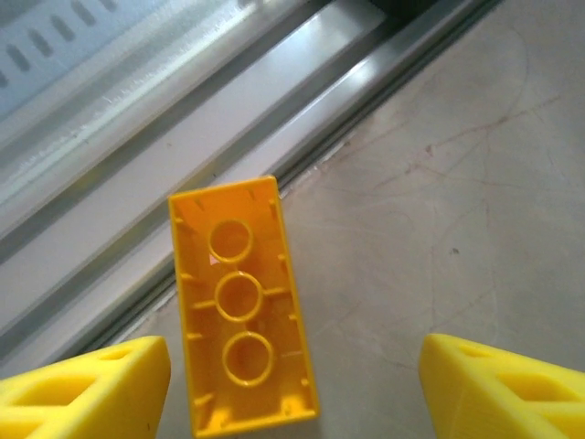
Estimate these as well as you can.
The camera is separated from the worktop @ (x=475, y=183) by twelve centimetres.
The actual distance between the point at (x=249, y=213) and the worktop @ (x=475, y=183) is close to eight centimetres.
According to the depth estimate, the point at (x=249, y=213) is eleven centimetres from the camera.
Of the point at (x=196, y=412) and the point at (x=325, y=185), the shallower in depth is the point at (x=196, y=412).
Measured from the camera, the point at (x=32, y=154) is fourteen centimetres away.
